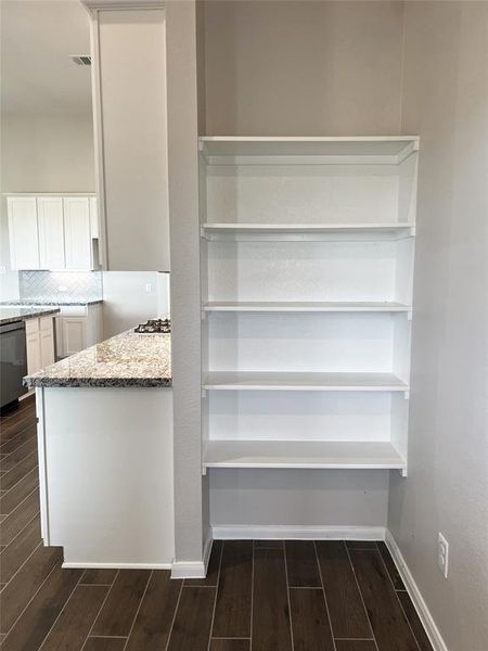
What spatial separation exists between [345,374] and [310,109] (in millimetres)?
1315

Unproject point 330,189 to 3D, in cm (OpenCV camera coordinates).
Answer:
(43, -67, 224)

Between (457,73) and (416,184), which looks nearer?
(457,73)

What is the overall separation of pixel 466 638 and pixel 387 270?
1519 mm

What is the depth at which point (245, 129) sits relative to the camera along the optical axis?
220 centimetres

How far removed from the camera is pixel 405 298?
210 cm

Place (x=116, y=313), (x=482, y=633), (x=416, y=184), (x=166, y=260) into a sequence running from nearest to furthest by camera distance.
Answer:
1. (x=482, y=633)
2. (x=416, y=184)
3. (x=166, y=260)
4. (x=116, y=313)

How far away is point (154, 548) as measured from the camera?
7.09 ft

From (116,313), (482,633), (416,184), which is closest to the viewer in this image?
(482,633)

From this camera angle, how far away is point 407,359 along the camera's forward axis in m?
2.08

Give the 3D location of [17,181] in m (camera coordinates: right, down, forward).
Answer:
(-2.93, -1.86, 5.86)

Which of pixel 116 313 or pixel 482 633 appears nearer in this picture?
pixel 482 633

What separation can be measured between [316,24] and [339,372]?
66.6 inches

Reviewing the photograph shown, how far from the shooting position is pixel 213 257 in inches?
88.8

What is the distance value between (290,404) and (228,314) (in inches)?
22.2

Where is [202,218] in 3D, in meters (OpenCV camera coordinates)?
(-0.19, -0.48, 2.03)

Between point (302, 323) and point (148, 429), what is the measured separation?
2.98 ft

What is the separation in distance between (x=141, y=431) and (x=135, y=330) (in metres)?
1.59

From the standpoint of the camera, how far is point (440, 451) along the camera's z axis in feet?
5.56

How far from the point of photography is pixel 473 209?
145 cm

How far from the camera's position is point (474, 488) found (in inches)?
56.1

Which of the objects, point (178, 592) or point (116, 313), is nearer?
point (178, 592)

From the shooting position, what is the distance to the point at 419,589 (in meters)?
1.90
